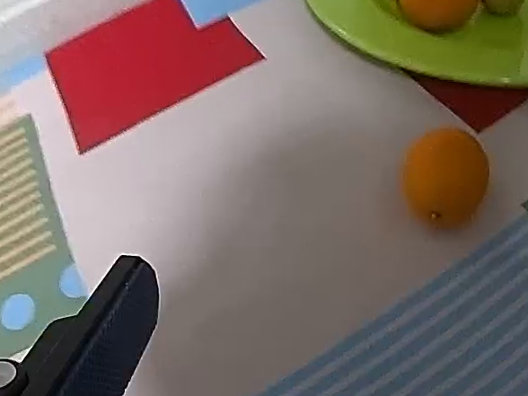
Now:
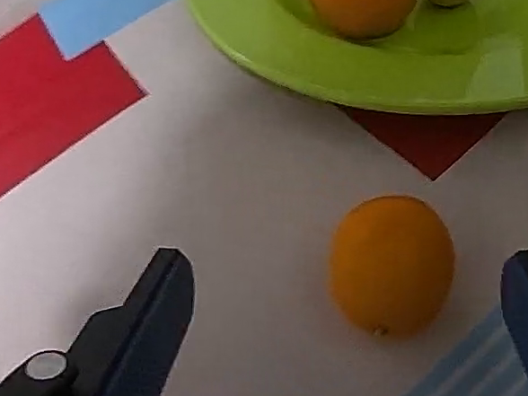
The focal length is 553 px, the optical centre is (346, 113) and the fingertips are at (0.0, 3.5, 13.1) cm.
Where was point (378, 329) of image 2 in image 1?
[434, 213]
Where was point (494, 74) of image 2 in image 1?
out of view
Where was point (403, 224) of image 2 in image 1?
[457, 150]
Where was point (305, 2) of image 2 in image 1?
[393, 1]
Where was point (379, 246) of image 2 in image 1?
[440, 161]
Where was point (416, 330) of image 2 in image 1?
[459, 223]
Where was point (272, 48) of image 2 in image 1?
[365, 30]
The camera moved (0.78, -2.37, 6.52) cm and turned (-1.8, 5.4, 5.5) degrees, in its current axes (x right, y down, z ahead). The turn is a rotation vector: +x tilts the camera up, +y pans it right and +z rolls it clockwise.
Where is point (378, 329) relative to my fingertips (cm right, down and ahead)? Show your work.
Same point in image 1: (434, 213)
Lens distortion: large, but it has little effect on this depth
With the camera's turn undone = (434, 213) rotated by (1.8, -5.4, -5.5) degrees = (389, 188)
Shift in y = 188 − 329 = -141 px
Pixels from centre = 188 − 113 = 75 px
Depth = (focal length × move down − pixels from centre × move ahead) ÷ shift = (553 × (-2.37) − 75 × 6.52) ÷ (-141) = (-1310.61 − 489) ÷ (-141) = -1799.61 ÷ (-141) = 12.8 cm
Right of the camera ≈ 0.8 cm
Down from the camera ≈ 5.3 cm
Offset = (right, down, depth) − fingertips = (0.8, 5.3, 12.8) − (0.0, 3.5, 13.1) = (0.8, 1.8, -0.3) cm
Would the fingertips close on that exact spot? maybe
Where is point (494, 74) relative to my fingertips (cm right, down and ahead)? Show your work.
Same point in image 1: out of view, so can't triangulate
Depth by eye ≈ 17.4 cm
Right of the camera ≈ 4.8 cm
Down from the camera ≈ -1.3 cm
Offset = (right, down, depth) − fingertips = (4.8, -1.3, 17.4) − (0.0, 3.5, 13.1) = (4.8, -4.8, 4.3) cm
Would the fingertips close on that exact spot? no
